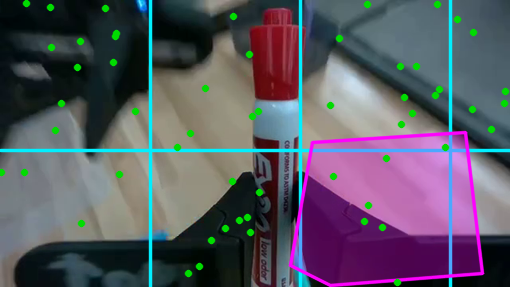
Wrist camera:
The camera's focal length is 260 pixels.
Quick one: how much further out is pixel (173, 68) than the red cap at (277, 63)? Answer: 117 millimetres.
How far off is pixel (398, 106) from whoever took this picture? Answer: 459 millimetres.
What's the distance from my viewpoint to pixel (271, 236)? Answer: 98 millimetres.
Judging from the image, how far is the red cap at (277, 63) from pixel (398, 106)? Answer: 454 millimetres.
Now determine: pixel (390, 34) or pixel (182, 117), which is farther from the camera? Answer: Pixel (390, 34).
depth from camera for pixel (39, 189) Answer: 404 millimetres.
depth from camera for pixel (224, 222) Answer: 65 millimetres.
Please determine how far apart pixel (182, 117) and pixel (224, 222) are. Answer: 431 millimetres.
